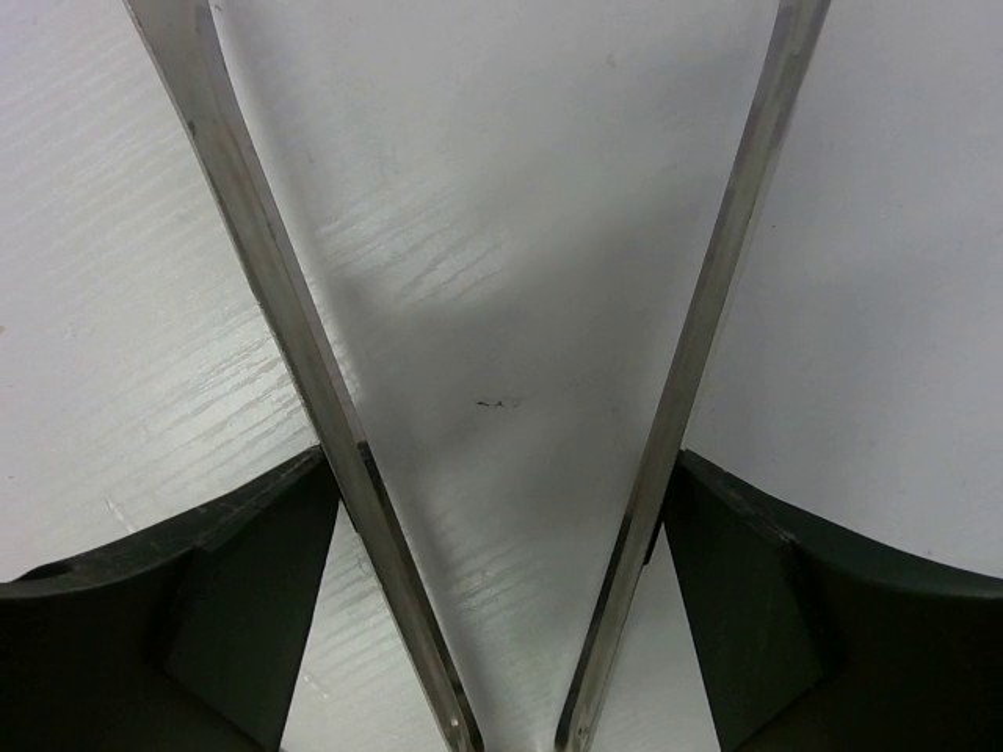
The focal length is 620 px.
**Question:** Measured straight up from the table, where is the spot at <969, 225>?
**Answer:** Around 0.000 m

